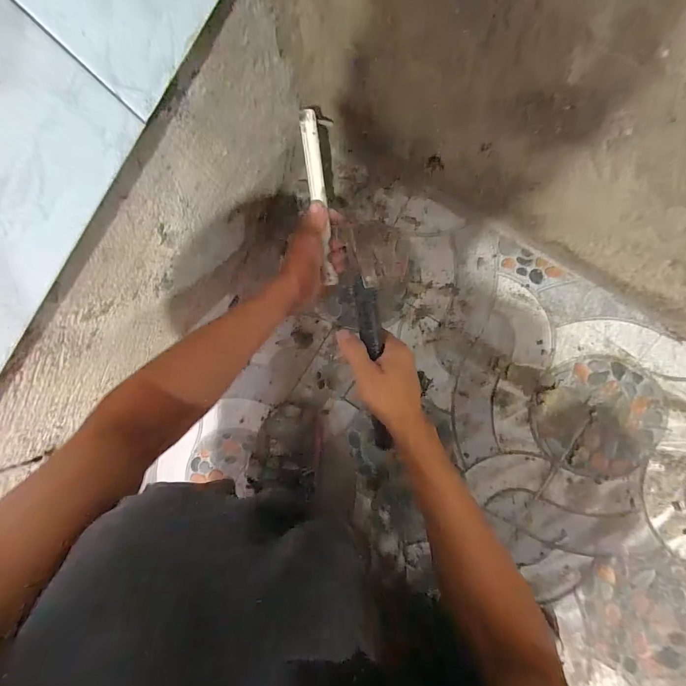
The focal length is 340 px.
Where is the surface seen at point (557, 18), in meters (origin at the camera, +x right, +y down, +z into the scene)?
(0.141, -0.213, 0.223)

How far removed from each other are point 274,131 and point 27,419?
43.8cm

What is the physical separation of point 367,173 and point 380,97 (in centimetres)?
13.1

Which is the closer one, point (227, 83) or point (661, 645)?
point (227, 83)

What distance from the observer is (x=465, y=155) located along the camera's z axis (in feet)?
1.321

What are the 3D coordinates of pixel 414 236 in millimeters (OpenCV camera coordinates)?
(110, -165, 527)

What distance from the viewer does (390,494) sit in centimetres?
54.6

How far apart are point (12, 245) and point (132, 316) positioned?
17.6 centimetres

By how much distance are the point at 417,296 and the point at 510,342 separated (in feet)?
0.515

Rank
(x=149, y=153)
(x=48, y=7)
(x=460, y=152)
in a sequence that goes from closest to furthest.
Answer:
1. (x=48, y=7)
2. (x=149, y=153)
3. (x=460, y=152)

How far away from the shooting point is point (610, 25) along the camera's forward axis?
21.1 centimetres

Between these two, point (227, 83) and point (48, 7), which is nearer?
point (48, 7)

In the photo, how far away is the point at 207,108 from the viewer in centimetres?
33.5

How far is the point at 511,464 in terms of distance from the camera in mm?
517

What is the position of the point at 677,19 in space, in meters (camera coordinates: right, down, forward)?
(0.186, -0.180, 0.189)

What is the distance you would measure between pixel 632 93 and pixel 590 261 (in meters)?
0.240

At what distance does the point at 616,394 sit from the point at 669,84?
407 millimetres

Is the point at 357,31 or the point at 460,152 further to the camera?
the point at 460,152

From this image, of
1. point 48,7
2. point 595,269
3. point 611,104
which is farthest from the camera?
point 595,269

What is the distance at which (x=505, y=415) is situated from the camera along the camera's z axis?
0.520 metres

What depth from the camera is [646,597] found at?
480 mm

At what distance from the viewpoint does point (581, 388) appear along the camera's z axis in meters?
0.498

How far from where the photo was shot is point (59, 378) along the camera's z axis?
365 millimetres
